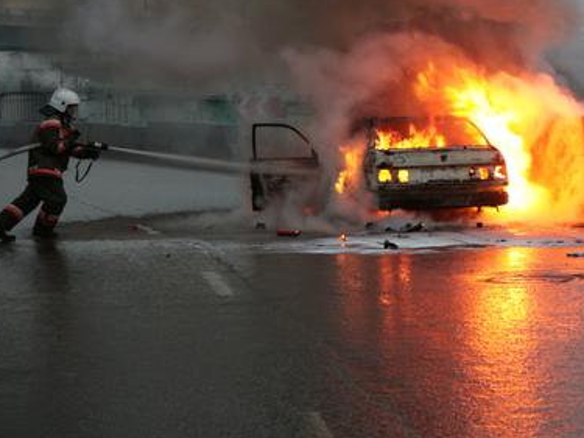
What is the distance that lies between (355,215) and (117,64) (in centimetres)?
1440

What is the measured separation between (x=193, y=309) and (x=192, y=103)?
3376 cm

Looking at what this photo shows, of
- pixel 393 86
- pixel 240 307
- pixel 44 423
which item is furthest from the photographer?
pixel 393 86

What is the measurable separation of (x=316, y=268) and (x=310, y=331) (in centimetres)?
388

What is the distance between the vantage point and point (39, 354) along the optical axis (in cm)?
887

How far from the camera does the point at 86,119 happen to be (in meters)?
57.4

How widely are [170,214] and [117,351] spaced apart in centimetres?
1196

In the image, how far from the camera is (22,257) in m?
14.9

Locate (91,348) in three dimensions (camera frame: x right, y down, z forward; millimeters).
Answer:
(-1254, 807, 9058)

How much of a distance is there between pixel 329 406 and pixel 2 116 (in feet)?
243

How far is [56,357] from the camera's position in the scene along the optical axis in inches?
344

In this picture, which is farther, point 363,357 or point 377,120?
point 377,120

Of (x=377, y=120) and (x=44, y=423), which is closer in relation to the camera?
(x=44, y=423)

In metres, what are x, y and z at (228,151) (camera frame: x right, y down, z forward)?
(-1.70, -1.79, 38.32)

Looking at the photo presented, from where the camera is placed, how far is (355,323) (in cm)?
997

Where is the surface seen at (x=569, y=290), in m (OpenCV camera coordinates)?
(2.26, 0.58, 11.59)

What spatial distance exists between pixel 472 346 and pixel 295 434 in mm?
2621

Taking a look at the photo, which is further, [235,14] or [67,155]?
[235,14]

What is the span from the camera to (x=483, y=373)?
8044 mm

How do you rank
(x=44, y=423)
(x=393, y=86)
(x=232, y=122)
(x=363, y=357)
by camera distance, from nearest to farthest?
1. (x=44, y=423)
2. (x=363, y=357)
3. (x=393, y=86)
4. (x=232, y=122)

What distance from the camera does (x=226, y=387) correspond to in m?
7.69

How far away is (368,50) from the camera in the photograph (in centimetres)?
2115

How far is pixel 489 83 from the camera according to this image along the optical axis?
20.9 meters
